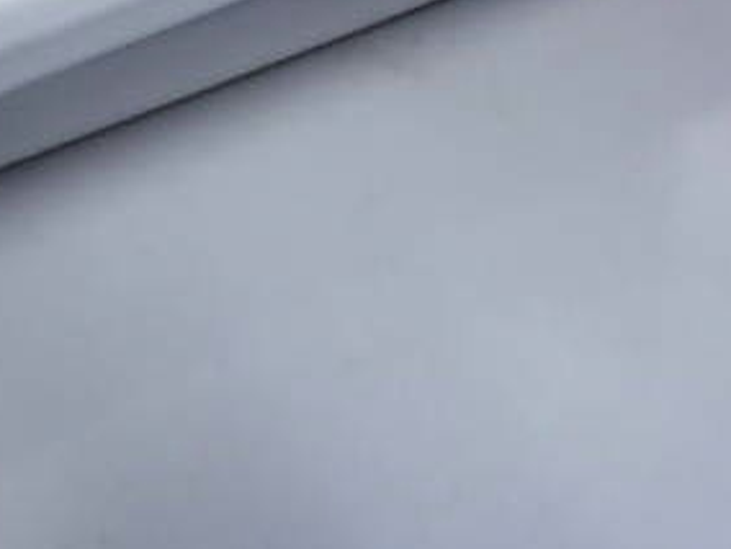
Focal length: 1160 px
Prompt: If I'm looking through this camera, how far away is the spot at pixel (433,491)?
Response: 16.9 centimeters

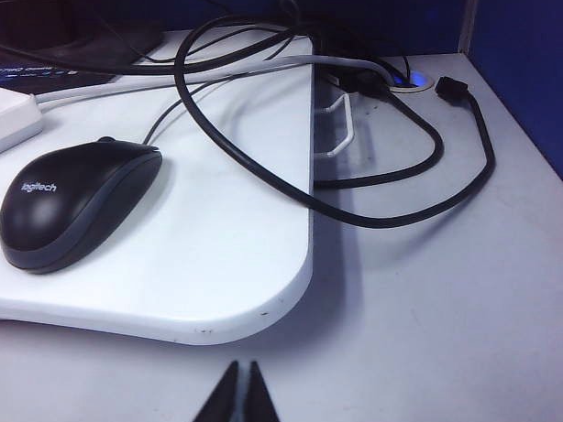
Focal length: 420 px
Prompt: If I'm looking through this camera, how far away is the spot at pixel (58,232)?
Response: 20.2 centimeters

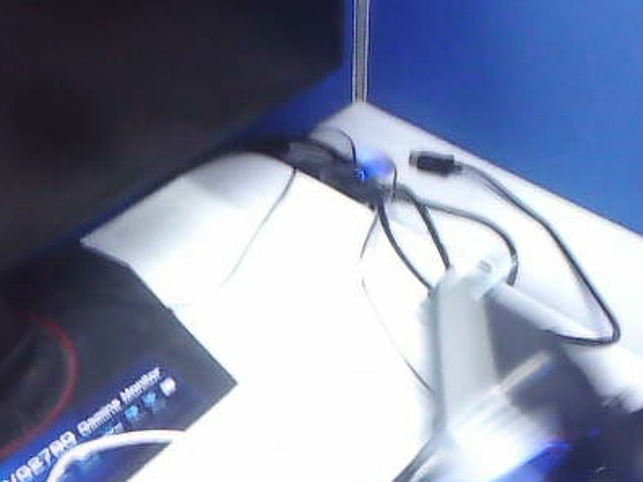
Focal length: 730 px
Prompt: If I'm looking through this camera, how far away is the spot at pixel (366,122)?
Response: 83.6 centimeters

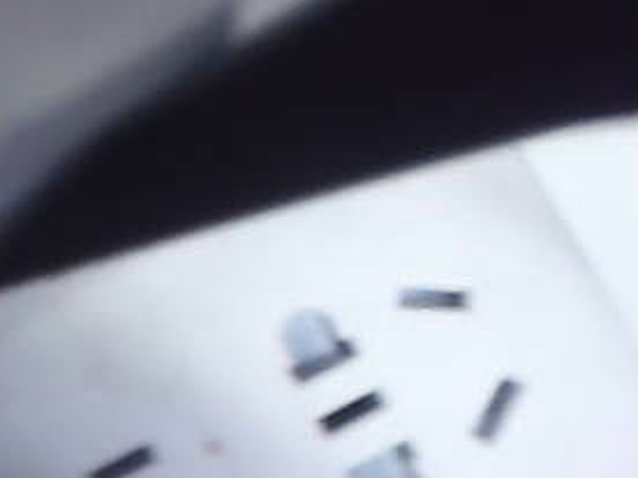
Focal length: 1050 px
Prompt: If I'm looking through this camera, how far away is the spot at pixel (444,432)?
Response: 14.8 centimeters

